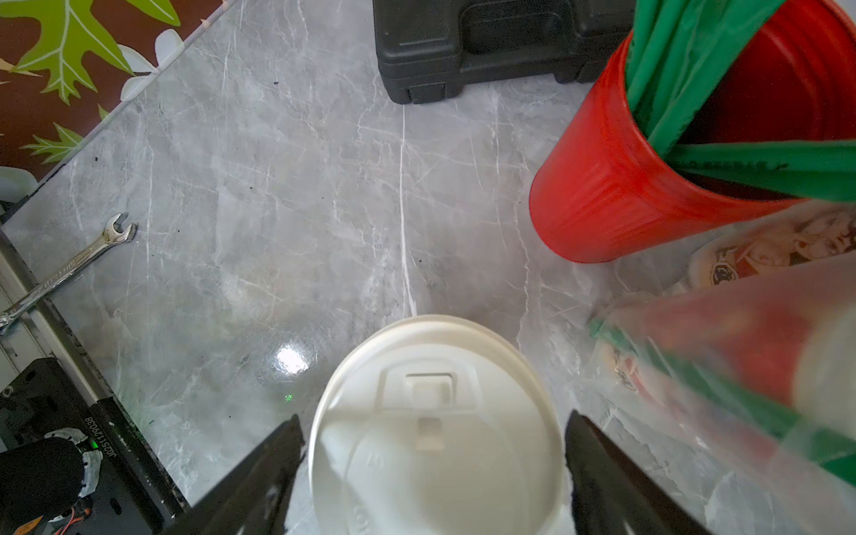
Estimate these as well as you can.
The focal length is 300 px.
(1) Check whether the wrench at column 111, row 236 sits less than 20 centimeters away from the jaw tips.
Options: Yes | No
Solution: No
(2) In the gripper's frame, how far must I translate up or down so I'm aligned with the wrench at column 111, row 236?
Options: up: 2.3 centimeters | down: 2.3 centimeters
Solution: down: 2.3 centimeters
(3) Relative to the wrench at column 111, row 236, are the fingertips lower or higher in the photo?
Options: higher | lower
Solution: lower
